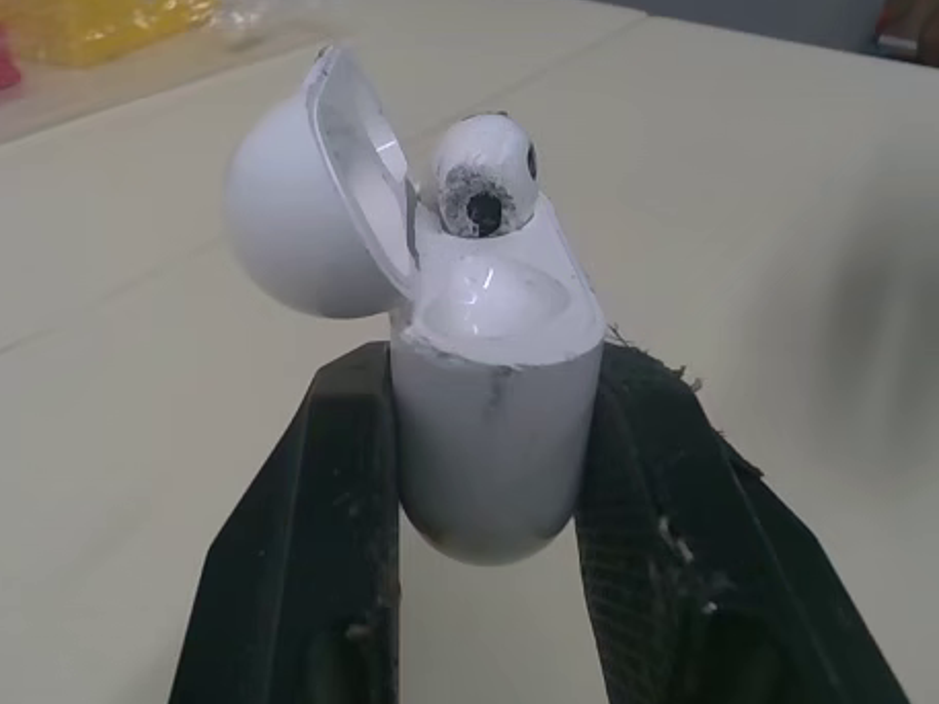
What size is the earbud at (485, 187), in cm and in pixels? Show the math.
True size ≈ 1.2 cm
Endpoints: (485, 115), (485, 237)
Apparent size = 237 − 115 = 122 px
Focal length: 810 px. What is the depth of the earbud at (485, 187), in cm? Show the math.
Depth = focal length × true size / apparent size = 810 × 1.2 / 122 = 8.0 cm
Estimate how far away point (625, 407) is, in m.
0.07
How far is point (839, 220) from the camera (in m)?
0.36
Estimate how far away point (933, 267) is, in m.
0.33
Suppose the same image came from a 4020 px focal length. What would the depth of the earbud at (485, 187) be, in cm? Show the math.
Depth = focal length × true size / apparent size = 4020 × 1.2 / 122 = 39.5 cm
